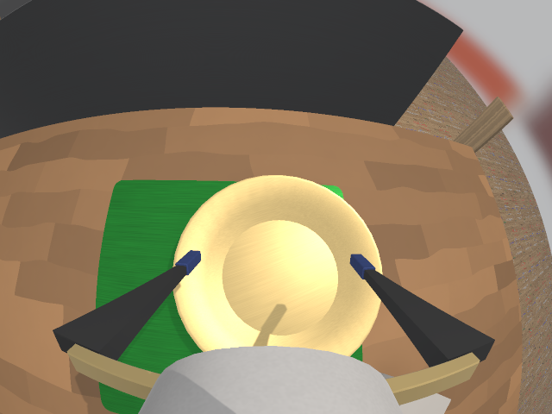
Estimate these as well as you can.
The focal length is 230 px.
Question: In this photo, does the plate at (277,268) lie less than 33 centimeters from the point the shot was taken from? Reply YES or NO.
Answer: YES

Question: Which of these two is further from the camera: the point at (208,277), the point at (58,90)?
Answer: The point at (58,90)

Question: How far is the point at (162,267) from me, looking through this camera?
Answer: 21.3 centimeters

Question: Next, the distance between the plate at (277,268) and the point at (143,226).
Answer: 15.1 centimeters

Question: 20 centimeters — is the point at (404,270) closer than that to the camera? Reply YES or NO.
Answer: NO

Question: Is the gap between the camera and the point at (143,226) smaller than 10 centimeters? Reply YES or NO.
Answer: NO

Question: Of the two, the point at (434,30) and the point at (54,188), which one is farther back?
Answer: The point at (434,30)

